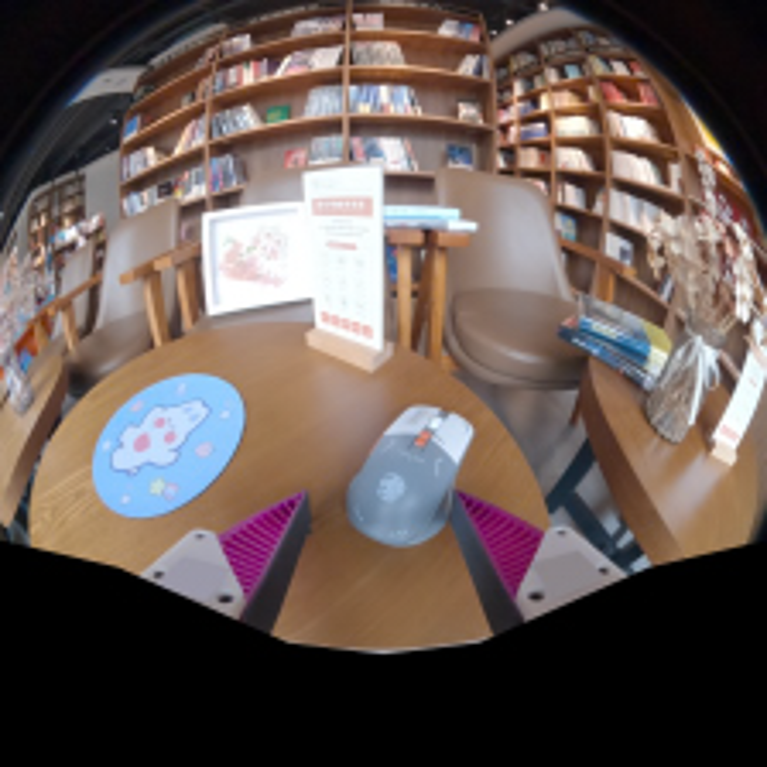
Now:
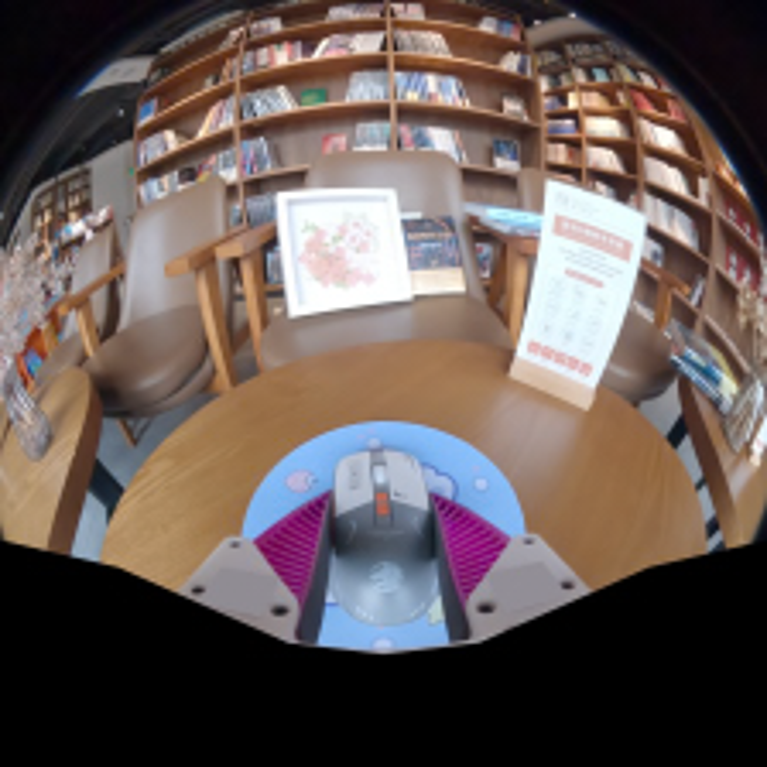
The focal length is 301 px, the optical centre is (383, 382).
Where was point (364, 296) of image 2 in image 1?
[271, 296]
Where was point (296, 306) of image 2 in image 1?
[212, 307]
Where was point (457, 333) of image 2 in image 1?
hidden
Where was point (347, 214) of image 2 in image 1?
[261, 226]
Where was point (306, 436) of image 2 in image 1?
[152, 384]
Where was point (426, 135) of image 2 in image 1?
[378, 146]
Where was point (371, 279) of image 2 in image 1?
[279, 281]
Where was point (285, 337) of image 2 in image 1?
[200, 331]
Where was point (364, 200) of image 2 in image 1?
[277, 213]
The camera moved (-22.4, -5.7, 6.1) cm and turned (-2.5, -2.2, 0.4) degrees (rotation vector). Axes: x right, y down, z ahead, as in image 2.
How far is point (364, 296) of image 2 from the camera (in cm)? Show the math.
Match in image 1: (271, 296)
Lens distortion: too large to triangulate
Depth by eye ≈ 66.0 cm
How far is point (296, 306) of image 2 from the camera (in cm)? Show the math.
Match in image 1: (212, 307)
Lens distortion: too large to triangulate
Depth by eye ≈ 60.1 cm
